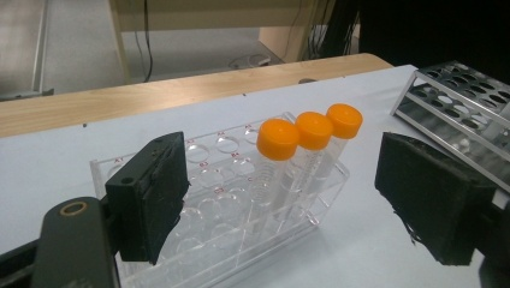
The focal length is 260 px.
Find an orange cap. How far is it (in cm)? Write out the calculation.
Pixel: (345, 117)
Edge pixels: (326, 114), (358, 127)
Size in the image = sqrt((358 - 326)**2 + (127 - 114)**2) = 35 px
Physical size ~ 1.9 cm
Depth = focal length * physical size / size in the image = 260 * 1.9 / 35 = 14.1 cm
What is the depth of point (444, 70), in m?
0.355
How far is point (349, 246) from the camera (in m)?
0.223
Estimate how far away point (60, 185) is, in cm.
22.8
